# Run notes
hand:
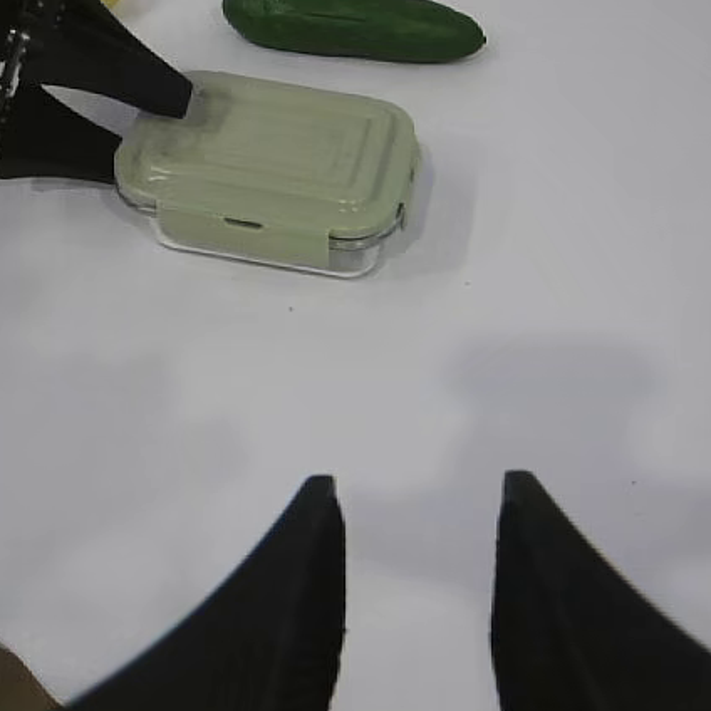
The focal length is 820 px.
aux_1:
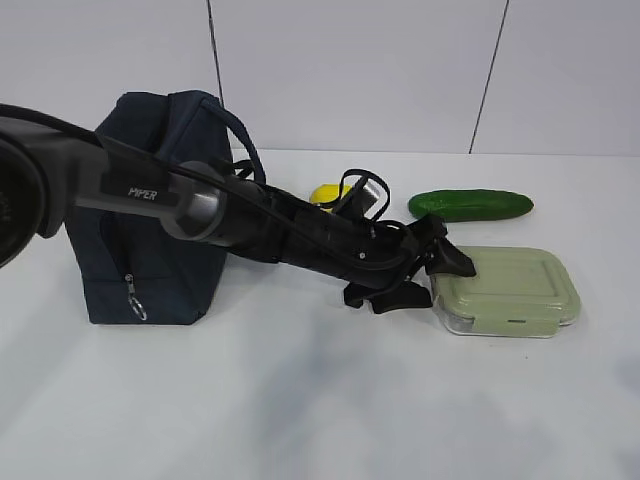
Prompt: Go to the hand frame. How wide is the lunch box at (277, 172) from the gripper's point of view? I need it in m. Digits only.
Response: 0.104

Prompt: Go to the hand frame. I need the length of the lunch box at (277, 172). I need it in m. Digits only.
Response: 0.150

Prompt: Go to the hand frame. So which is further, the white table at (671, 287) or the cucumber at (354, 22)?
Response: cucumber

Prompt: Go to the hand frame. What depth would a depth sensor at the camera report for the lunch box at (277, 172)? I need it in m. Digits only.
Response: 0.417

